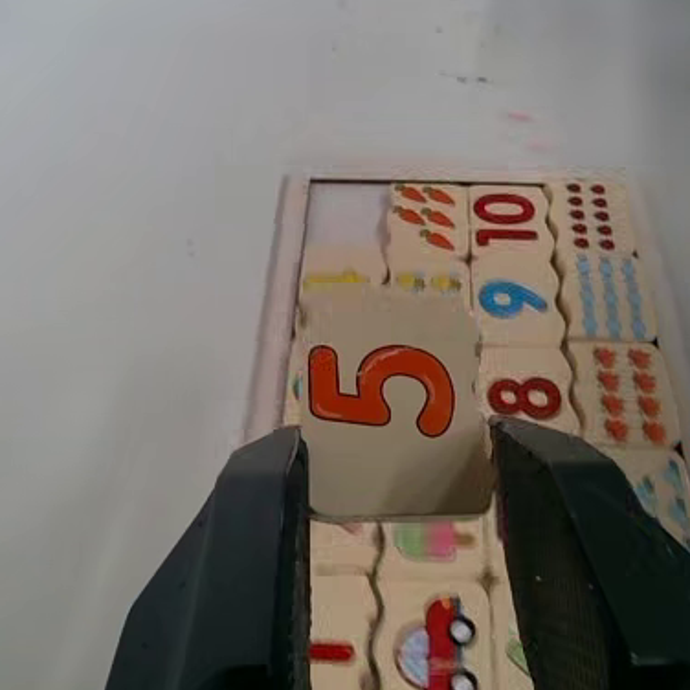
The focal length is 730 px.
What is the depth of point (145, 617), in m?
0.064
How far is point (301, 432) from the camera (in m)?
0.100
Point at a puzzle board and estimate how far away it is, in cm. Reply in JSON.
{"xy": [545, 255], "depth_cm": 23.8}
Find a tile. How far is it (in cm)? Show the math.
Location: (432, 641)
Opposite edges: (375, 659), (490, 659)
Apparent span = 490 − 375 = 115 px
Real span ≈ 2.7 cm
Depth = focal length × real span / apparent span = 730 × 2.7 / 115 = 17.1 cm
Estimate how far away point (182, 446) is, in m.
0.206
